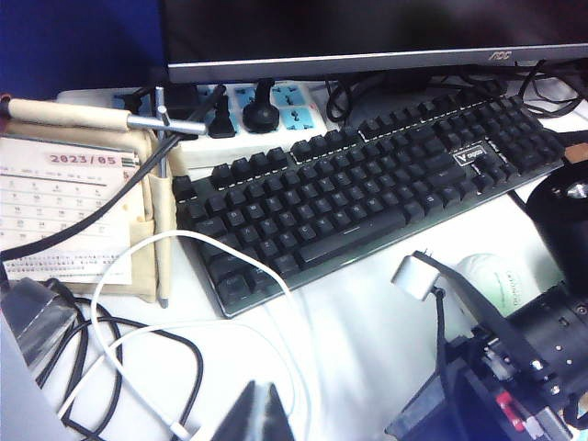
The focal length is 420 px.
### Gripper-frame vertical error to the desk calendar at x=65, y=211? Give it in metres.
0.056m down

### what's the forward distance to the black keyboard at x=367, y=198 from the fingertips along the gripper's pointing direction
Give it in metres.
Approximately 0.303m

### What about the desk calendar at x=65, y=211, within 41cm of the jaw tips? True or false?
True

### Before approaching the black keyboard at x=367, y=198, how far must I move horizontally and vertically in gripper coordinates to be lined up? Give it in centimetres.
7.1cm to the right; 9.8cm down

